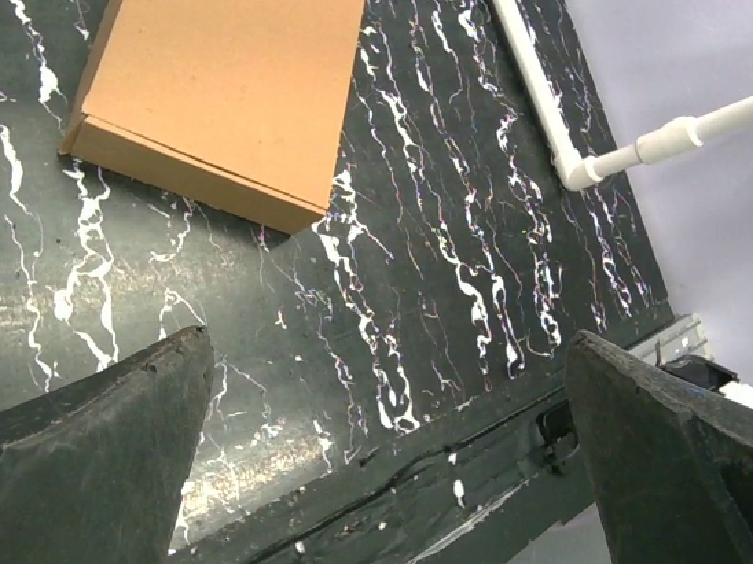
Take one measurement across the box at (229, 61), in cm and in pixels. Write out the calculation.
True size ≈ 18.8 cm
Edge pixels: (103, 22), (346, 97)
Apparent size = sqrt((346 - 103)^2 + (97 - 22)^2) = 254 px
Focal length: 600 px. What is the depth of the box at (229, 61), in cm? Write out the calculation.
Depth = focal length * true size / apparent size = 600 * 18.8 / 254 = 44.4 cm
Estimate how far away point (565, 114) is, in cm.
80.8
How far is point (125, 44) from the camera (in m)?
0.402
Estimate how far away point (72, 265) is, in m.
0.408
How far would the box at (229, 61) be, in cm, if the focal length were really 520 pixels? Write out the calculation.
Depth = focal length * true size / apparent size = 520 * 18.8 / 254 = 38.5 cm
